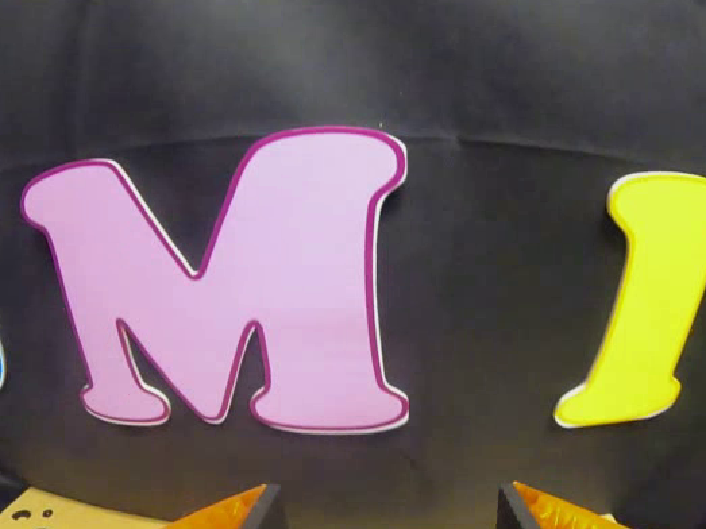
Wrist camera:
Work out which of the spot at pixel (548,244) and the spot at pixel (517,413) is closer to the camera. The spot at pixel (548,244) is nearer.
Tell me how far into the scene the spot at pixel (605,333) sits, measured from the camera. Looks like 0.336 m.
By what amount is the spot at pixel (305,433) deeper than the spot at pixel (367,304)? Around 0.051 m deeper.
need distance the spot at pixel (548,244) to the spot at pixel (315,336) 0.204 m or so.
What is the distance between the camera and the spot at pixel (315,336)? The spot at pixel (315,336) sits about 0.348 m away.
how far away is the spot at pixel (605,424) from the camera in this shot Its depth is about 0.371 m.
